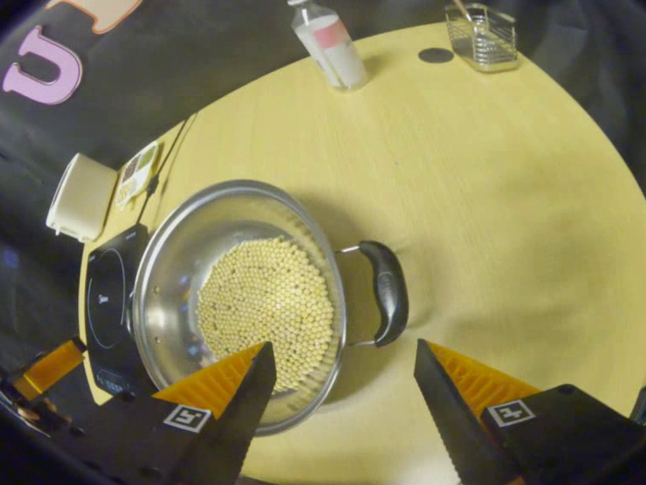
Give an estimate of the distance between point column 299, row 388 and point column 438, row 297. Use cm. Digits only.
16.6
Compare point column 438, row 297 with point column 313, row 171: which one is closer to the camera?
point column 438, row 297
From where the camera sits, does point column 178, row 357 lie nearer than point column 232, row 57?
yes
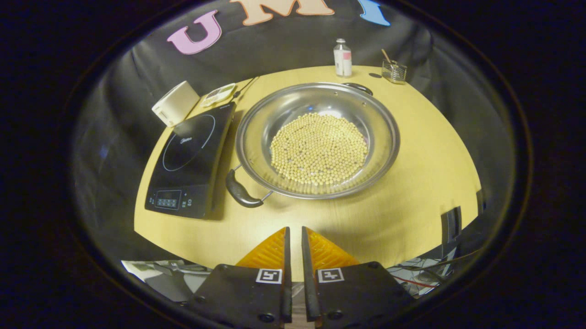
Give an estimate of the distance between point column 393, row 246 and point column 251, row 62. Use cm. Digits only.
83.1
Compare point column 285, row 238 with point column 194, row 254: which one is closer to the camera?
point column 285, row 238
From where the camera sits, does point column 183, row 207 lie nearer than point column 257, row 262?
no
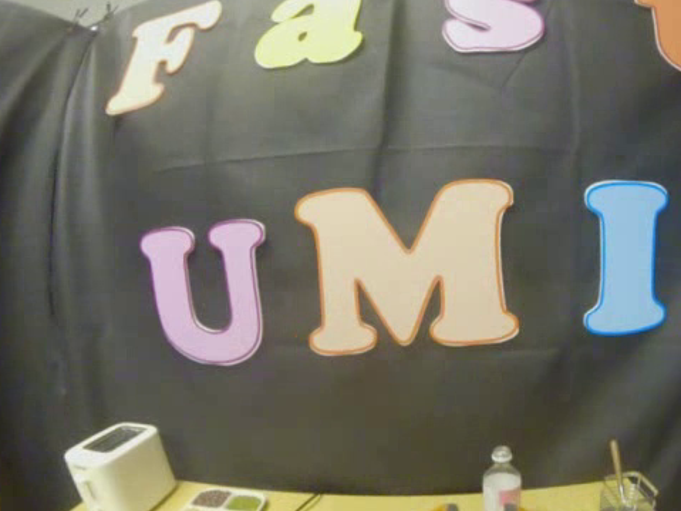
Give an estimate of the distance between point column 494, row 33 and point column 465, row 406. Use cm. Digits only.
81.4
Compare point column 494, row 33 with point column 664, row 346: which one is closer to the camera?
point column 664, row 346
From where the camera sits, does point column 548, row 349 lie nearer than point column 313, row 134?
yes
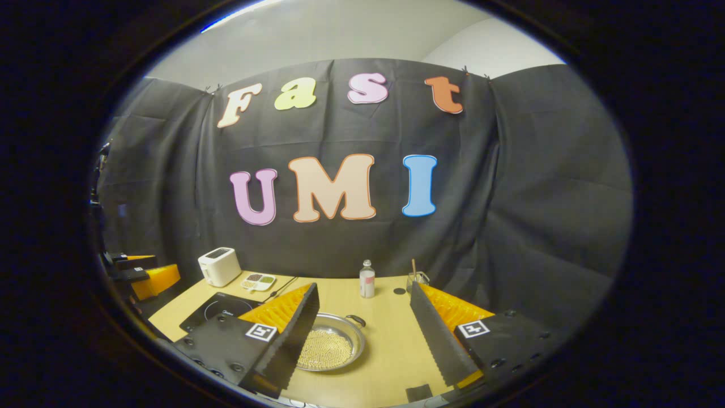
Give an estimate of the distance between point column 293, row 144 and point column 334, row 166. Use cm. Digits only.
23.7
